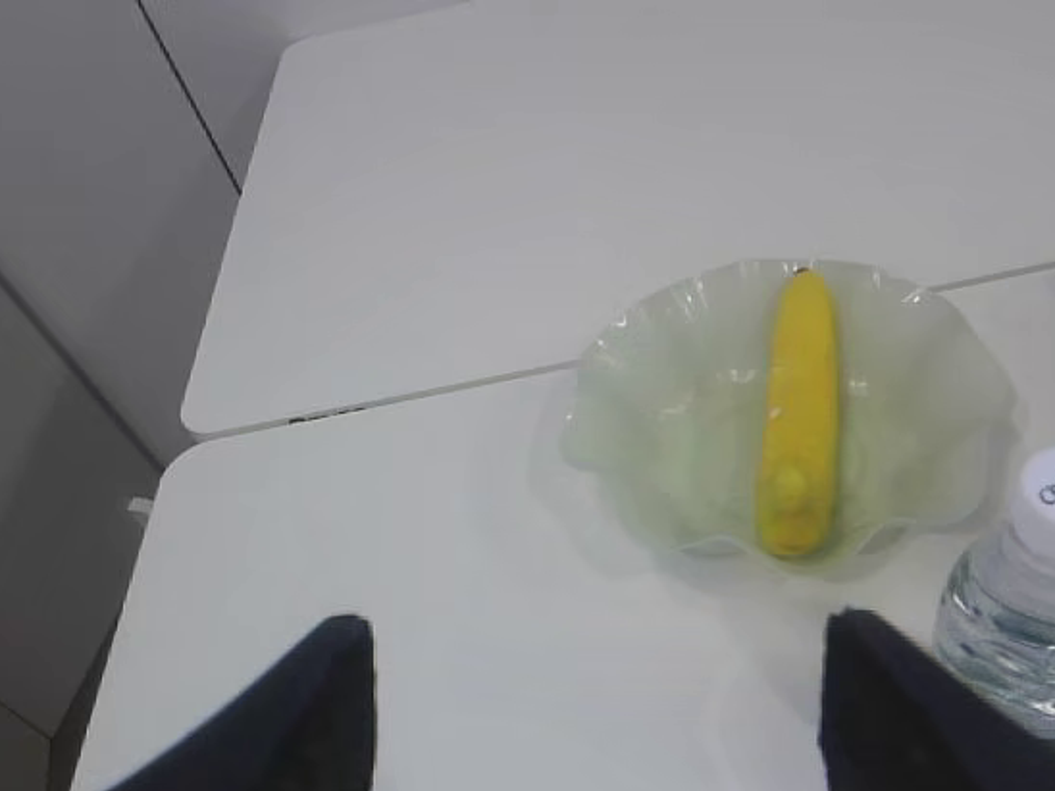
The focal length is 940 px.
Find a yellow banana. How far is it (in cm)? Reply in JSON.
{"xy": [797, 476], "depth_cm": 38.9}
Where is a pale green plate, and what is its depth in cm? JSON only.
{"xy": [669, 408], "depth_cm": 53.9}
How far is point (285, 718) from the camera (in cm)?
9.1
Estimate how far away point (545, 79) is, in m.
0.865
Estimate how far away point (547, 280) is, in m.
0.663
